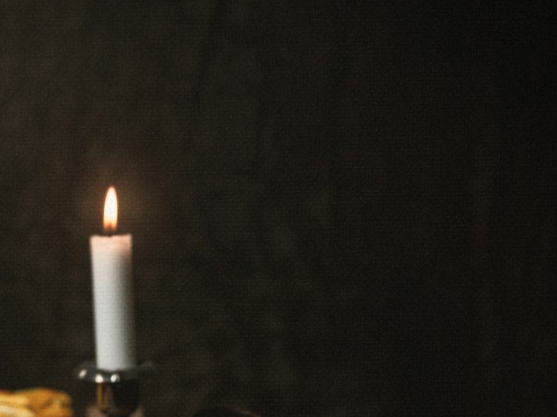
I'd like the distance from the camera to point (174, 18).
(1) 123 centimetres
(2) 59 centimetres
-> (1)
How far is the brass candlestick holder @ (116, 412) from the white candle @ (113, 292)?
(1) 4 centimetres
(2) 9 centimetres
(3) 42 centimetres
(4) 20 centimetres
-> (2)
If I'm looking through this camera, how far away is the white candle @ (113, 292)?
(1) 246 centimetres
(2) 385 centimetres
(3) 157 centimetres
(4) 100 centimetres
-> (4)
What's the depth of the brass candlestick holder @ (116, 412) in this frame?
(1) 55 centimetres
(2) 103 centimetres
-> (2)
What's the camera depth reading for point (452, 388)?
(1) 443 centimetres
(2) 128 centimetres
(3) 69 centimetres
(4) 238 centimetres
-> (2)
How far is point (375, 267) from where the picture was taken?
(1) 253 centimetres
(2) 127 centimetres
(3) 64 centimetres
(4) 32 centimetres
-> (2)
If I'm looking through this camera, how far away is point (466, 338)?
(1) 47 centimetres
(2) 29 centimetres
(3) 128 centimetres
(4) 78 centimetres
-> (3)
